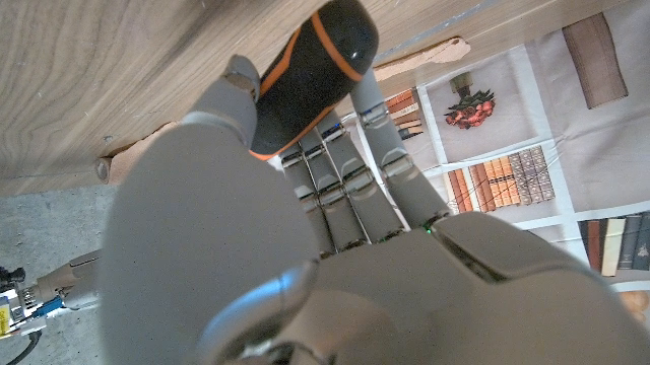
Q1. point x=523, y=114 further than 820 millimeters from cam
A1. No

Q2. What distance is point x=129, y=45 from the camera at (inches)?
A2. 7.4

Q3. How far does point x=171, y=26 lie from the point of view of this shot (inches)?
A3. 7.1

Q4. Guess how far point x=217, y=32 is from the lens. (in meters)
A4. 0.201

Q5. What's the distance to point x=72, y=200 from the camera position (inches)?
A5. 26.0

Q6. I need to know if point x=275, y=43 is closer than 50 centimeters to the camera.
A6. Yes

